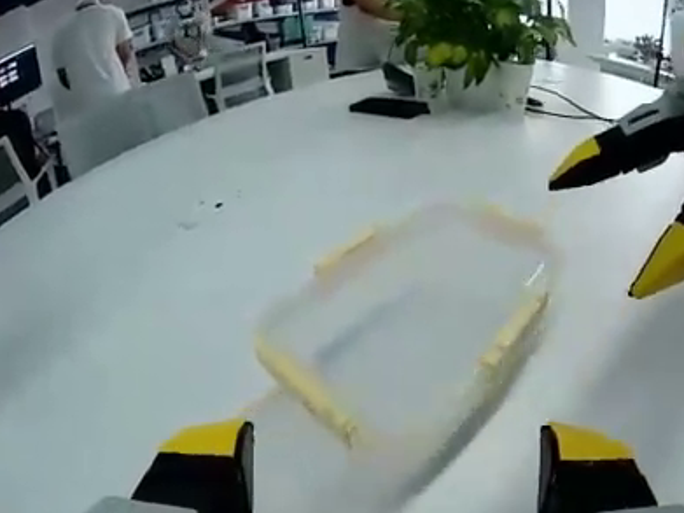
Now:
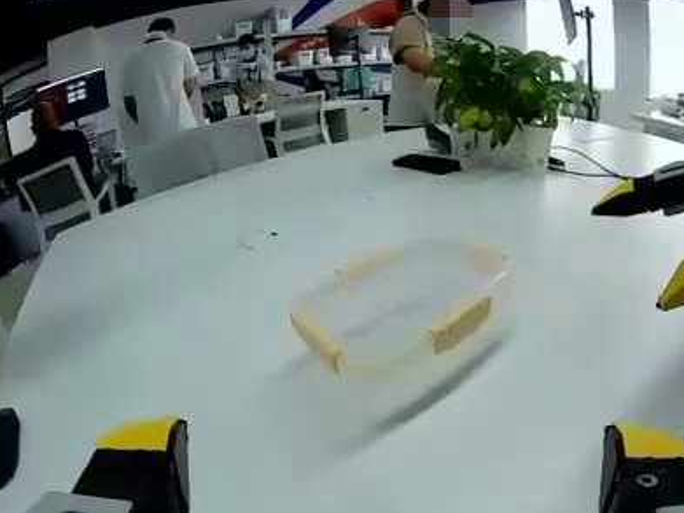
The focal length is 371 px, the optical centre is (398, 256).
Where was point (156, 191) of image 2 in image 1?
[95, 164]
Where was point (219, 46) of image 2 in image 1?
[154, 7]
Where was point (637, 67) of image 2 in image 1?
[592, 12]
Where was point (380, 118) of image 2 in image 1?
[325, 65]
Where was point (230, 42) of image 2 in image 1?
[165, 2]
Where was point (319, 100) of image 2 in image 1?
[260, 52]
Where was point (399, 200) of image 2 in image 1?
[365, 150]
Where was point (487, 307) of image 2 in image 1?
[540, 308]
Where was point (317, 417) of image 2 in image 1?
[319, 483]
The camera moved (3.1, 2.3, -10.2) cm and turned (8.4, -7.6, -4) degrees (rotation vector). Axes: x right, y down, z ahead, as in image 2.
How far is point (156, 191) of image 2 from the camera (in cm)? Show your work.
In image 1: (95, 164)
Lens distortion: too large to triangulate
Depth by eye ~ 92.1 cm
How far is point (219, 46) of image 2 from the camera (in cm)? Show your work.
In image 1: (154, 7)
Lens distortion: too large to triangulate
Depth by eye ~ 471.8 cm
